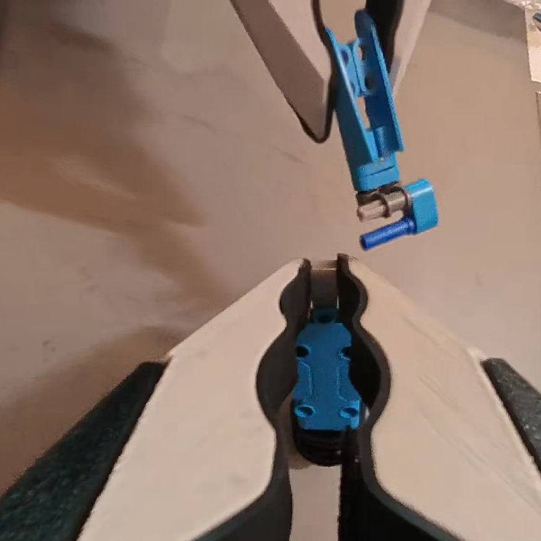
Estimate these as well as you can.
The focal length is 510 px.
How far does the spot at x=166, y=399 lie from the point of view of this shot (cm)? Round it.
About 9 centimetres.
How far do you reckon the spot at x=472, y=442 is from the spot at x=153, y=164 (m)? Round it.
My estimate is 0.20 metres.
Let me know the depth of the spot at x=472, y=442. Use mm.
Approximately 73 millimetres.
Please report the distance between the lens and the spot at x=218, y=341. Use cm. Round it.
Roughly 10 centimetres from the viewpoint.
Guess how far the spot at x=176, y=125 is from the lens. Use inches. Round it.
About 10 inches from the camera.
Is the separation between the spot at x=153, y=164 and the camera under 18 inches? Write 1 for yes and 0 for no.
1
